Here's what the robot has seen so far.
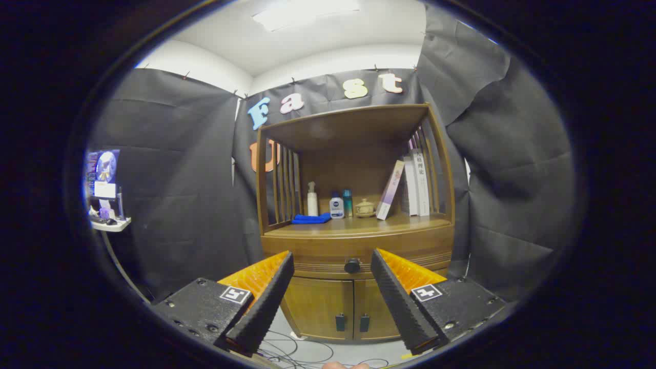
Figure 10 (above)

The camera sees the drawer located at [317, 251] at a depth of 39.8 cm.
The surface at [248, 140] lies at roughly 120.1 cm from the camera.
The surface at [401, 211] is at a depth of 67.6 cm.
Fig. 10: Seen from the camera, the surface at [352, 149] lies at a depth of 76.4 cm.
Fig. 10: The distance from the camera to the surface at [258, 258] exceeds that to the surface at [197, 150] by 21.9 cm.
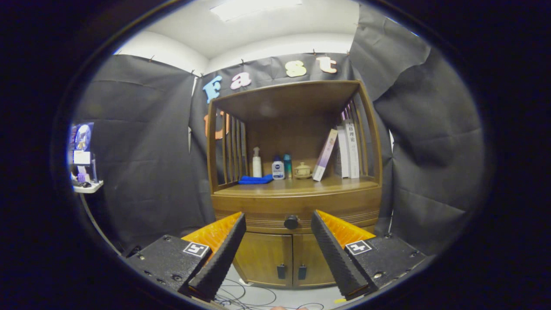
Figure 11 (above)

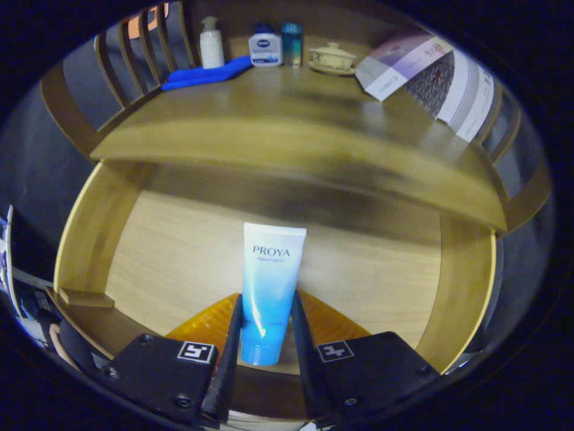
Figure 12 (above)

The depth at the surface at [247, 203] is 25.1 cm.
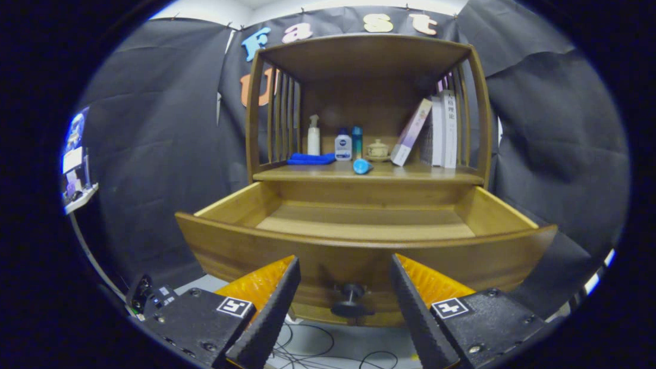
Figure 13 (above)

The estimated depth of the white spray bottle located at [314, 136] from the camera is 67.7 cm.
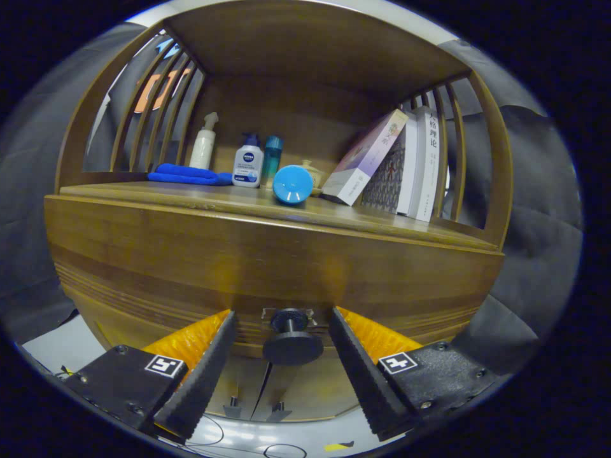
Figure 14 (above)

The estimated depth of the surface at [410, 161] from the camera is 32.9 cm.
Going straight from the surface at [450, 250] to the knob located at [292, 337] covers 14.8 cm.
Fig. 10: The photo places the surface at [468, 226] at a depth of 77.5 cm.
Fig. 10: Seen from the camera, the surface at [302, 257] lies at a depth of 40.5 cm.
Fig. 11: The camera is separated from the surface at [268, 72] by 121.5 cm.
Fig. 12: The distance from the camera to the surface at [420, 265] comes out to 21.5 cm.
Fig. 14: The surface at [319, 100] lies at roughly 41.7 cm from the camera.
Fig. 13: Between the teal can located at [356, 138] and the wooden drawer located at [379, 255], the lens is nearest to the wooden drawer.
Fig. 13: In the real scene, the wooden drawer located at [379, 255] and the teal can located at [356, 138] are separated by 57.9 cm, point to point.
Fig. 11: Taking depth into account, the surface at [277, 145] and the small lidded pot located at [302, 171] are 21.7 cm apart.
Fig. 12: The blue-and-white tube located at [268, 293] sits 11.8 cm from the camera.
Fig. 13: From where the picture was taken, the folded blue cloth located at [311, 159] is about 60.2 cm away.
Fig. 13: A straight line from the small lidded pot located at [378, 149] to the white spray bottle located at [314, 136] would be 23.7 cm long.
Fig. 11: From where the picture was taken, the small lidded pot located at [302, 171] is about 63.1 cm away.
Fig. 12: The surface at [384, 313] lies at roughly 18.7 cm from the camera.
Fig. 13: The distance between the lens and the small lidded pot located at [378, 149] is 60.7 cm.
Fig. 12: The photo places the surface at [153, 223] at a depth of 23.1 cm.
